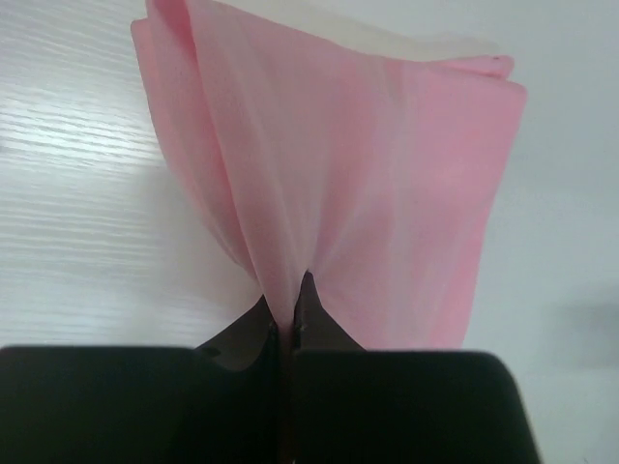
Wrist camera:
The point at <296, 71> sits 20 cm from the camera.
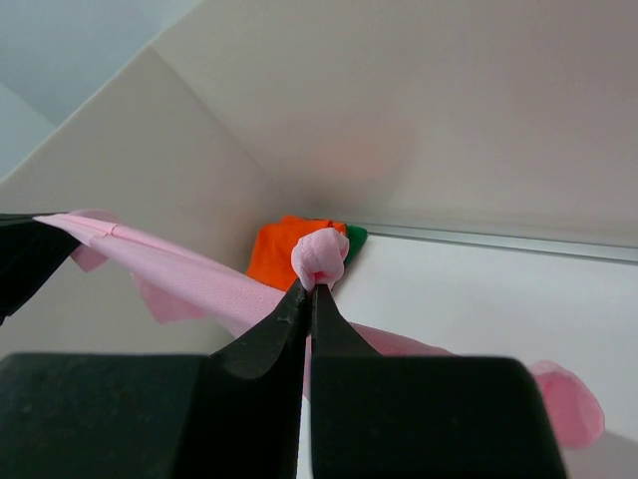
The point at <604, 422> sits 44 cm from the camera.
